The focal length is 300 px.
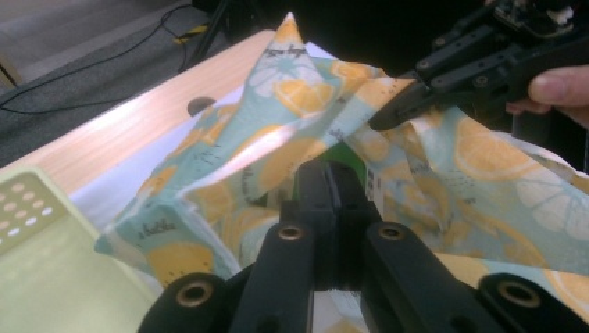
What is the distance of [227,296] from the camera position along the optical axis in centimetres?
5.9

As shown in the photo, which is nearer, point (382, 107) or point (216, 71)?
point (382, 107)

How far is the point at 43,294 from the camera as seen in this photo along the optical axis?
284mm

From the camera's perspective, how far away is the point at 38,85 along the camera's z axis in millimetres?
1253

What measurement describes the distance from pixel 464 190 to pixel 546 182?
1.51 inches

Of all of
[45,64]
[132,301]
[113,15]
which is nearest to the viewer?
[132,301]

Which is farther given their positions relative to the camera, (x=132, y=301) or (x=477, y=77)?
(x=132, y=301)

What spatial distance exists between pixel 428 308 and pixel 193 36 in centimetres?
178.7

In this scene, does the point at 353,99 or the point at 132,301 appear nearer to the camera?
the point at 353,99

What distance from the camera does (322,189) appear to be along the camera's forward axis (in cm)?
8.9

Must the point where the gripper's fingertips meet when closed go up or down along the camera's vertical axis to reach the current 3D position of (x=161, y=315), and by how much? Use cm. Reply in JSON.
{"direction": "down", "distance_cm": 1.9}

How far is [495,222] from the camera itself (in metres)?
0.17

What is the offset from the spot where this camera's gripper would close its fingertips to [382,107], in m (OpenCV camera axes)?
(0.047, -0.045, 0.079)

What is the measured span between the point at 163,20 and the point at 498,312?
75.60 inches

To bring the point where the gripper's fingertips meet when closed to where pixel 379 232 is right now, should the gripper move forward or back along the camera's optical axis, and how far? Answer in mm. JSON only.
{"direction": "back", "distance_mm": 42}

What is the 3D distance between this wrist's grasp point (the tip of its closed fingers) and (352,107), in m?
0.08

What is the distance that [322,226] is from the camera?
7.9cm

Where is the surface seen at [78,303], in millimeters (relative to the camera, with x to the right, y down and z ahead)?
(-207, 131, 285)

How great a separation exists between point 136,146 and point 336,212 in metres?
0.41

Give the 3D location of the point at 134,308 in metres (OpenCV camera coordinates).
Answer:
(-0.156, 0.138, 0.290)

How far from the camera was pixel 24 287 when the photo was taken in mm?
285

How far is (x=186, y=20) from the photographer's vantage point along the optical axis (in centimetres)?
165.5

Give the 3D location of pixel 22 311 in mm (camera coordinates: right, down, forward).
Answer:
(-249, 133, 275)

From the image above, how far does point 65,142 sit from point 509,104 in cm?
50.0

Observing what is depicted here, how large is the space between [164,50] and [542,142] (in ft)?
5.32

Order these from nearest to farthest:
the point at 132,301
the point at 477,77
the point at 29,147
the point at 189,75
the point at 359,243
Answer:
the point at 359,243 < the point at 477,77 < the point at 132,301 < the point at 189,75 < the point at 29,147

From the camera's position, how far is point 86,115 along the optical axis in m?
1.22
